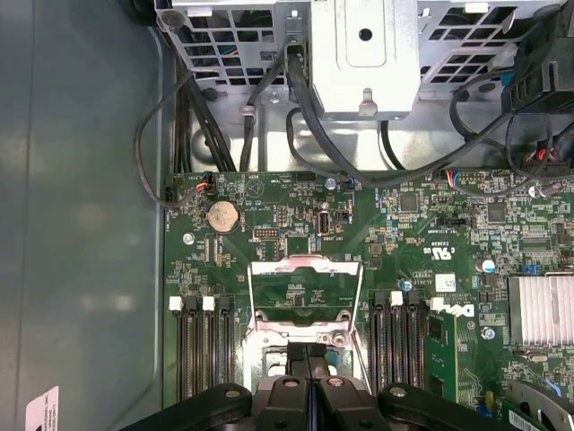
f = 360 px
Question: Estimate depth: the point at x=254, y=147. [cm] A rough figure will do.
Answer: about 25 centimeters

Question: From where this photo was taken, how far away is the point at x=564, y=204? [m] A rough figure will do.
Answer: about 0.23 meters

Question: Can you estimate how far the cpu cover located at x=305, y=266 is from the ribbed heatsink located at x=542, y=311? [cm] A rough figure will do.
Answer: about 15 centimeters

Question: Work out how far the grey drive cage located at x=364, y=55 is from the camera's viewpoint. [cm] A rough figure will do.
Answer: about 16 centimeters

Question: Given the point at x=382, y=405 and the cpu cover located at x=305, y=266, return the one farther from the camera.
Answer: the cpu cover located at x=305, y=266

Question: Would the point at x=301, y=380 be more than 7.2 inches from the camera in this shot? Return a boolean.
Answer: false

